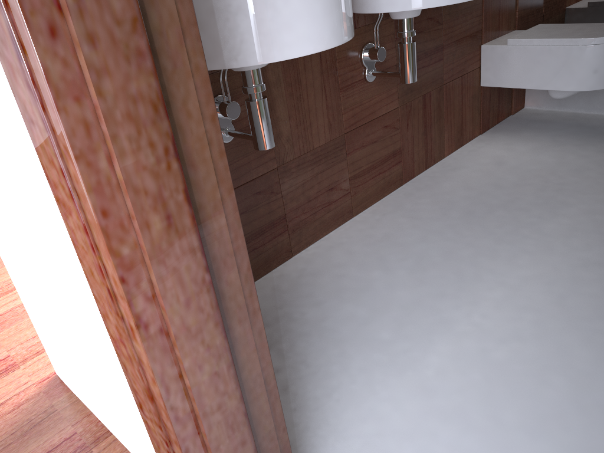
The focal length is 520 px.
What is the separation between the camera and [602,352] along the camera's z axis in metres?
1.16

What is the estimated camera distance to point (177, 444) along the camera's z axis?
24.0 inches

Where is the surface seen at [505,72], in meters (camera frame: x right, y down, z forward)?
(0.87, -0.66, 2.24)

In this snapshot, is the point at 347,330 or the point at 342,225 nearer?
the point at 347,330

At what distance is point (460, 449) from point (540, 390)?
0.77 feet

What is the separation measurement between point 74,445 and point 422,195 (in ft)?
4.61

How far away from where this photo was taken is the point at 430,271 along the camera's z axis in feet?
5.04

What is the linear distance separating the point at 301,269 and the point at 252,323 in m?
0.96

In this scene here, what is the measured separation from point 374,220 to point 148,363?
54.5 inches

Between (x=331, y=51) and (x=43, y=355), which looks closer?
(x=43, y=355)

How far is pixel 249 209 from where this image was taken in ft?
5.01

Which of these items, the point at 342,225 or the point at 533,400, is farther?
the point at 342,225

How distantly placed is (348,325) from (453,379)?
1.02ft

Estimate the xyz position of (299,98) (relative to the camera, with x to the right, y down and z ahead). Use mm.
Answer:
(-8, -382, 1566)

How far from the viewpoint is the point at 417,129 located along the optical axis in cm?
206

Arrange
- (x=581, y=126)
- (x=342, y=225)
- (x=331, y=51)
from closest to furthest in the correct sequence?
(x=331, y=51) < (x=342, y=225) < (x=581, y=126)

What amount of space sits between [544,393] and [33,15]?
3.65 ft

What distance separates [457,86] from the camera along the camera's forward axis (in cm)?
221

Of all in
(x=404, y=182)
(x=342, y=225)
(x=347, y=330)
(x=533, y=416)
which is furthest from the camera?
(x=404, y=182)

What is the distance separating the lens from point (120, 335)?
57cm

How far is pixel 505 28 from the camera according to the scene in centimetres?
239

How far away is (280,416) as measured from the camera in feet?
2.53

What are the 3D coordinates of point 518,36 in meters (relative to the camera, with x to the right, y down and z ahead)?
(0.90, -0.79, 2.18)
